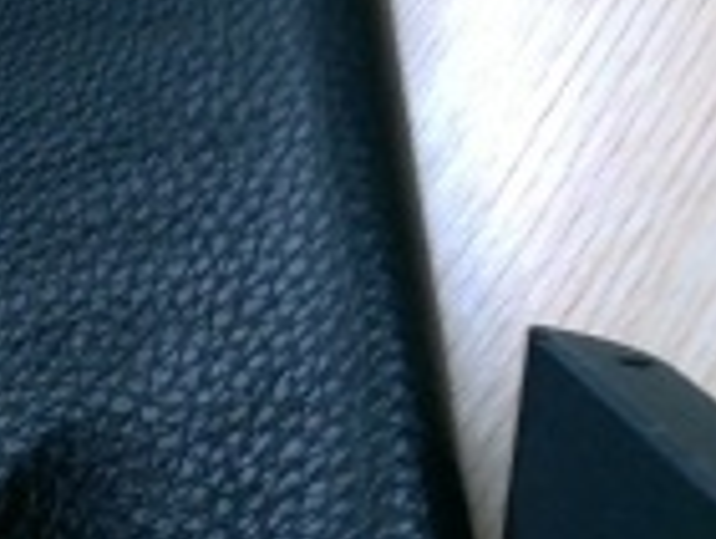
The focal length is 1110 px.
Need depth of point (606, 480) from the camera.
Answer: Roughly 3.4 in
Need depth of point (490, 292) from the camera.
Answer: Roughly 5.2 in
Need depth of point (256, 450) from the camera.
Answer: Roughly 3.7 in
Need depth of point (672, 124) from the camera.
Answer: Roughly 5.6 in
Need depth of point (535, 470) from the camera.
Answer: Roughly 3.7 in
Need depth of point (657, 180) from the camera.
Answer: Roughly 5.4 in
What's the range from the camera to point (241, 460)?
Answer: Roughly 3.7 in
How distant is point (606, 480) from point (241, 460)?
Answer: Roughly 1.1 in
